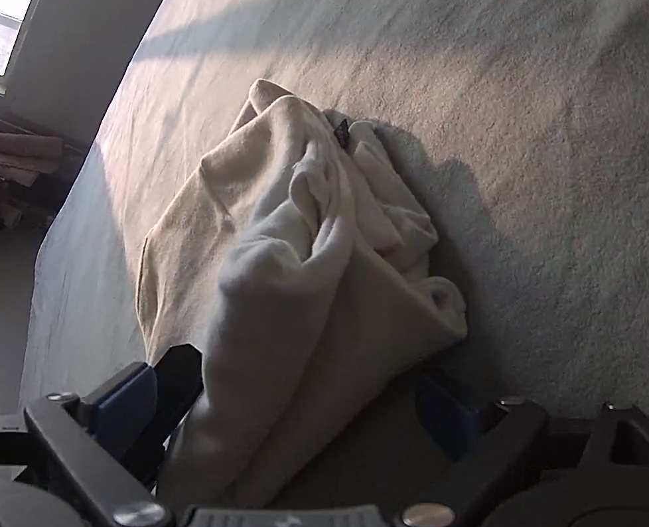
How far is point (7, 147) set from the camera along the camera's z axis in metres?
2.045

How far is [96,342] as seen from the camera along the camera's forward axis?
56.4 centimetres

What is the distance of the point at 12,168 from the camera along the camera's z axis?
206.4 centimetres

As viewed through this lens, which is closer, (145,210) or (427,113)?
(427,113)

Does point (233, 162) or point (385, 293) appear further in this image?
point (233, 162)

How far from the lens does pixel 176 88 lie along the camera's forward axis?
594mm

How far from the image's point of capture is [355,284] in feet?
0.418

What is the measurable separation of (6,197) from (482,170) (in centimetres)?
257.6

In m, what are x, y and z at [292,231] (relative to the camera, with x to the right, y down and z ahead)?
(-0.009, -0.009, 0.138)

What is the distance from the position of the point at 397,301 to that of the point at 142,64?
103.2 centimetres

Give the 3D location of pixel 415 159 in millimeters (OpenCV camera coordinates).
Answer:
(36, -41, 189)

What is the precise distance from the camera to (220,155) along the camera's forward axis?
0.233 m

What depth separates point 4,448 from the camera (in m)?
0.078

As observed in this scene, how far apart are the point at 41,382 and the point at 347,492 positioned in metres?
1.027

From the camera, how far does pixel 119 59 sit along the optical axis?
6.994 feet

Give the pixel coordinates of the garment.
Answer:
(308, 265)

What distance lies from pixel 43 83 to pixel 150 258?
7.866 feet

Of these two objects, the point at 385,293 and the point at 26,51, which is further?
the point at 26,51
